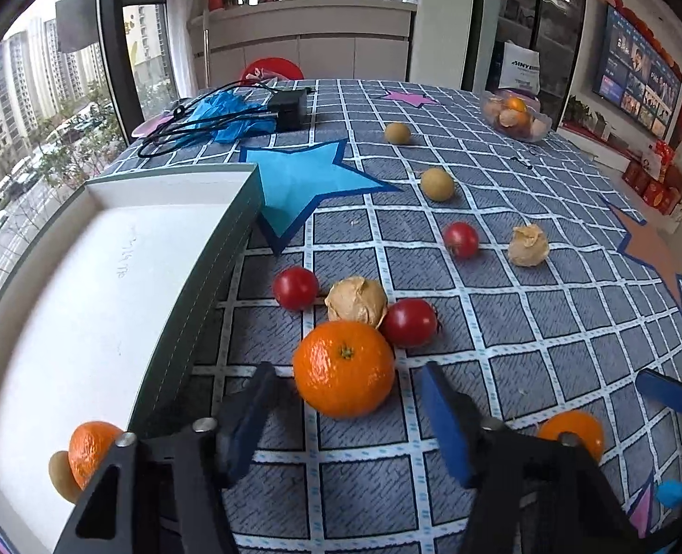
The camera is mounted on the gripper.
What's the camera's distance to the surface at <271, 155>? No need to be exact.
Approximately 10 inches.
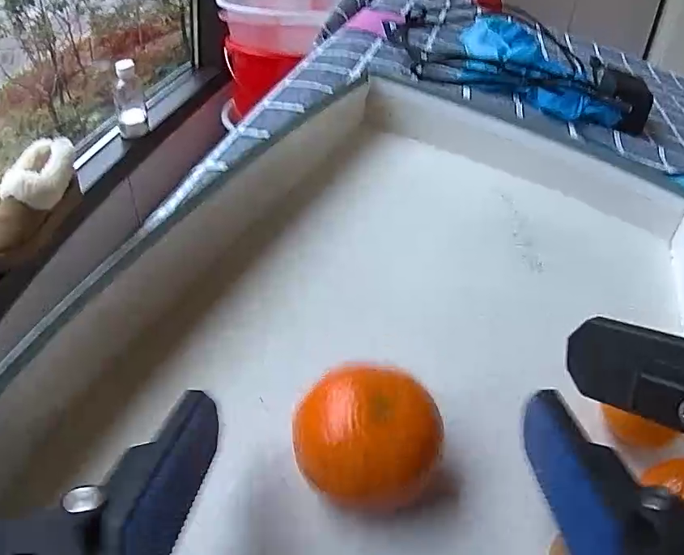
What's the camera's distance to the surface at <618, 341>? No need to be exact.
Approximately 4 inches.
